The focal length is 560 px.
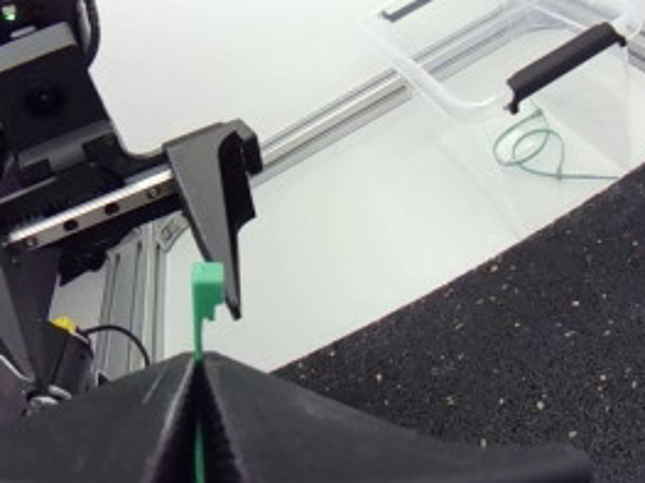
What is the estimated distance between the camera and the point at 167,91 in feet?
2.42

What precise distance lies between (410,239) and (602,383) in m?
0.27

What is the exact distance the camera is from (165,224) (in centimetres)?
79.8

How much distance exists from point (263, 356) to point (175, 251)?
0.29 meters

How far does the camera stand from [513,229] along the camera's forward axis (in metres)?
0.53

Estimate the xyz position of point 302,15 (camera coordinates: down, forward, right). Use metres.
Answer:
(-0.305, 0.716, -0.018)

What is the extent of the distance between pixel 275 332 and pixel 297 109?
36.0cm

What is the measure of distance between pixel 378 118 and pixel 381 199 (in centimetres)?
17.8

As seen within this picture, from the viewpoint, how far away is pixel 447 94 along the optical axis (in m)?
0.41

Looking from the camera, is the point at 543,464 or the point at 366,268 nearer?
the point at 543,464

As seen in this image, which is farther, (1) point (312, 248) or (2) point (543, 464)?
(1) point (312, 248)

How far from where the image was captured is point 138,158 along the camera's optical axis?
233 mm

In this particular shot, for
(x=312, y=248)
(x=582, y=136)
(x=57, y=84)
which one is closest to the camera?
(x=57, y=84)

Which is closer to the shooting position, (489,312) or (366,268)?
(489,312)

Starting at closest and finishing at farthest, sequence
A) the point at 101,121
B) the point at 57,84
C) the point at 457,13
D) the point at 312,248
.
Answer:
the point at 57,84 < the point at 101,121 < the point at 312,248 < the point at 457,13

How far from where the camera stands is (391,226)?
613mm

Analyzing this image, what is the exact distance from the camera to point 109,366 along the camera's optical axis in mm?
598

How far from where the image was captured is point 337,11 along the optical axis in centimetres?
72.1

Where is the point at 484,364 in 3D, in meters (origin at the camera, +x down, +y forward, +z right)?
(0.097, 0.429, 0.133)

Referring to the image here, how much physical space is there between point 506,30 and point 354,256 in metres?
0.43

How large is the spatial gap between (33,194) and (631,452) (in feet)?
1.28

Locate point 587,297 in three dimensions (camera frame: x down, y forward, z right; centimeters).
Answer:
(4.7, 42.1, 22.0)

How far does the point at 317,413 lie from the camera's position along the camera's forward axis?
68 millimetres
